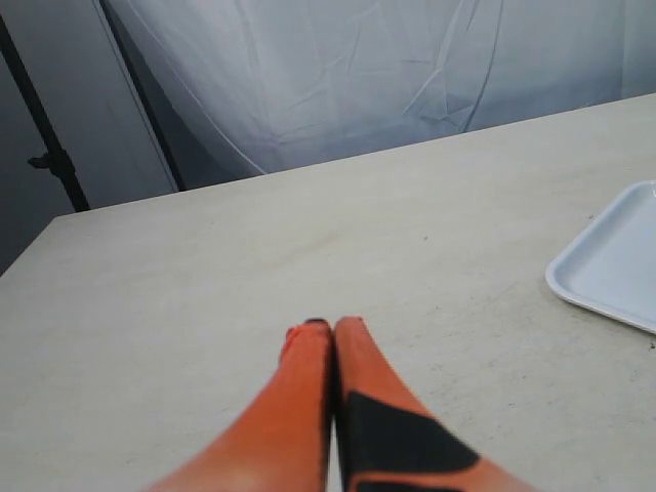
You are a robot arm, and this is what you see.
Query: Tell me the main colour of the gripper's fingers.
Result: The gripper's fingers are mainly orange-red, with some black.
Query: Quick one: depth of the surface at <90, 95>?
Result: The surface at <90, 95> sits about 85.6 cm away.
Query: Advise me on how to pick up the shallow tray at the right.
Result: Grip it gently by its raised rim and keep it level as you lift.
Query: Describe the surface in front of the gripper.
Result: It is a flat, pale beige tabletop with some faint marks on it.
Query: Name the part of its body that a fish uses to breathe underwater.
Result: A fish uses its gills to breathe underwater.
